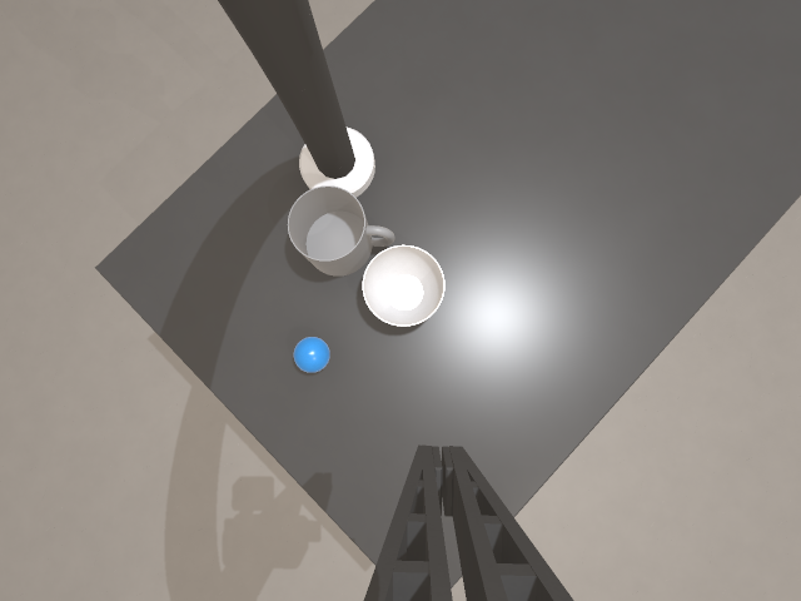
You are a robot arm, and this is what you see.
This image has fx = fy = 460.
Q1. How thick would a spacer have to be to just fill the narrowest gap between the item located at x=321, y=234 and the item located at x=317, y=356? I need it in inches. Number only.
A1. 3

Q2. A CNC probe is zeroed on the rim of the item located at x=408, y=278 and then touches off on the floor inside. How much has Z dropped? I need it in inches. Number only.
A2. 2

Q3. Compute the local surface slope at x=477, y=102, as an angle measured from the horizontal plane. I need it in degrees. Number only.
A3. 0

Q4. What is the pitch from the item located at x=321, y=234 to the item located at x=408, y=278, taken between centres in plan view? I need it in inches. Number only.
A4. 4

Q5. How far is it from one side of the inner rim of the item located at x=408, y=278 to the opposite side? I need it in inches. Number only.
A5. 3

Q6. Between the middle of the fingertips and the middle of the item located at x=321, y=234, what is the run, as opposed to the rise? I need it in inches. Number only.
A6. 8

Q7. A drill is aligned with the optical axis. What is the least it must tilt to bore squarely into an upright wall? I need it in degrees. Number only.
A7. 81

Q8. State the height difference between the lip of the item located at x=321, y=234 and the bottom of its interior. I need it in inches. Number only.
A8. 3

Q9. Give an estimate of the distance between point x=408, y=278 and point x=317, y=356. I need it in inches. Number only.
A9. 5

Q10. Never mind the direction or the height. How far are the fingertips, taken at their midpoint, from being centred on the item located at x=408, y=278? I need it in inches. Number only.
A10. 5

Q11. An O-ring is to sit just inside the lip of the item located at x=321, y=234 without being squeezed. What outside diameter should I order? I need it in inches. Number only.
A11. 3

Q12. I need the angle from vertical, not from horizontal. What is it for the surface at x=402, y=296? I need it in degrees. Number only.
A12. 90

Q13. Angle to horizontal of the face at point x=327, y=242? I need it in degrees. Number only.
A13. 0

